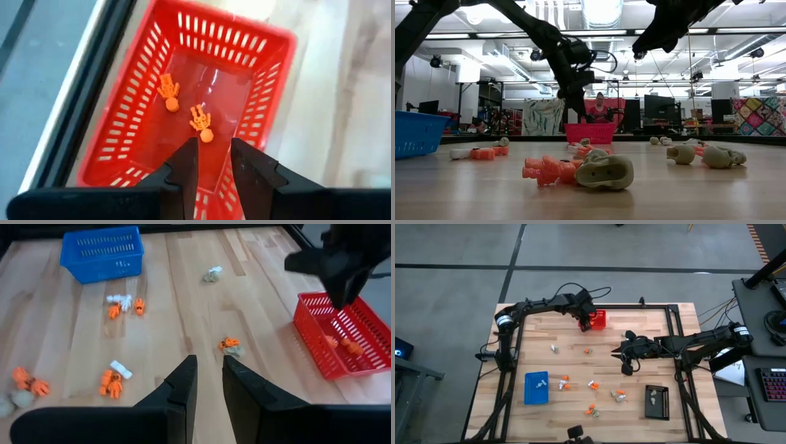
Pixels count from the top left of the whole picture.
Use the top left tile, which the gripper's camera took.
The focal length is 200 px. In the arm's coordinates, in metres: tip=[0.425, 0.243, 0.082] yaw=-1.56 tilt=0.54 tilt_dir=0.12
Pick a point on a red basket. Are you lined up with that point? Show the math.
Red basket: pixel (136, 116)
Spot straight below the gripper: (214, 147)
Error right in the image ≈ -0.069 m
Error up in the image ≈ 0.028 m
Image right, in the arm's axes = (cos(yaw), sin(yaw)) = (cos(-1.56), sin(-1.56)) = (0.011, -1.000)
Image up, in the arm's axes = (-sin(yaw), cos(yaw)) = (1.000, 0.011)
Move = error right × image right + error up × image up = -0.069 × (0.011, -1.000) + 0.028 × (1.000, 0.011) = (0.027, 0.069) m
Goal = tip + move = (0.425, 0.243) + (0.027, 0.069) = (0.452, 0.312) m
Distance to move = √(0.027² + 0.069²) = 0.074 m
Lined up (within 0.02 m)? 0.074 ≥ 0.02, so no
